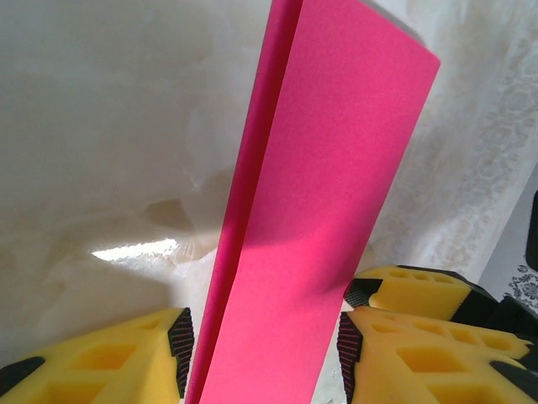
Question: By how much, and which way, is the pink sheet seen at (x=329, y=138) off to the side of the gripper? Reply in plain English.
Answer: The sideways correction needed to align the end effector with the pink sheet is 0.022 metres right.

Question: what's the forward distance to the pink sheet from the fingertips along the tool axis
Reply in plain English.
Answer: The axial distance from the jaws to the pink sheet is 0.043 metres.

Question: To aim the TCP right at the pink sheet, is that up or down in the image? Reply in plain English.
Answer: Aiming the end effector at the pink sheet requires, in the camera image, a move up.

